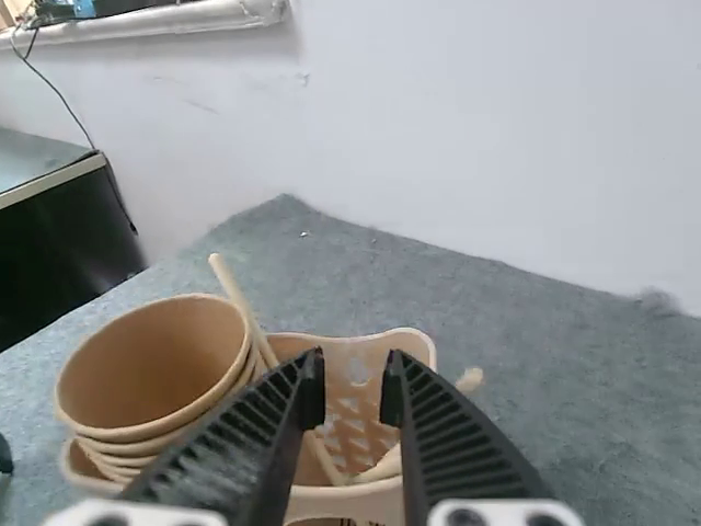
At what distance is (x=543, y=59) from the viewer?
380 mm

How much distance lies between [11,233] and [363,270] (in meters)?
0.993

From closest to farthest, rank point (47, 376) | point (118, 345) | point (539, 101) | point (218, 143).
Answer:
point (118, 345) < point (539, 101) < point (47, 376) < point (218, 143)

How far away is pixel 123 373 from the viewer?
0.701 feet

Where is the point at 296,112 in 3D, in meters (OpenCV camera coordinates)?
(-0.079, -0.182, 0.593)

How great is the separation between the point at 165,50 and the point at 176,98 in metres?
0.069

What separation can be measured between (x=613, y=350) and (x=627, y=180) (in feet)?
0.433

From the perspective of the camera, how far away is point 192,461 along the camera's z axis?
0.086m

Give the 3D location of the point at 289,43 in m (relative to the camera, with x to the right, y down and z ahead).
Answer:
(-0.079, -0.241, 0.541)

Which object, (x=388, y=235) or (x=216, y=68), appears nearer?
(x=388, y=235)

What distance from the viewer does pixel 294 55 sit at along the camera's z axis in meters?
0.548

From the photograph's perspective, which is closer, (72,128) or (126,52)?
(126,52)

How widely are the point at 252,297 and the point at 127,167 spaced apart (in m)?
0.658

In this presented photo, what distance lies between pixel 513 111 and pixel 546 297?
0.538 feet

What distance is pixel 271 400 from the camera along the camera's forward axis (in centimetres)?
10.5

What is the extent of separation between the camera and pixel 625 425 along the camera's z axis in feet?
1.080

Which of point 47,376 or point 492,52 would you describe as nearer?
point 492,52

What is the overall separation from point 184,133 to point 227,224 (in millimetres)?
235

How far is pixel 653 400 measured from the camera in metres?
0.340

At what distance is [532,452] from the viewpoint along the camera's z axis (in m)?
0.326

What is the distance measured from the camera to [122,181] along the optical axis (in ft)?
3.503

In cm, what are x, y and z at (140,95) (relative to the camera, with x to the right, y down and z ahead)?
(-36.4, -27.7, 81.7)

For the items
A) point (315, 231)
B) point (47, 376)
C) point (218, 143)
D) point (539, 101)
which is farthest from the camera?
point (218, 143)
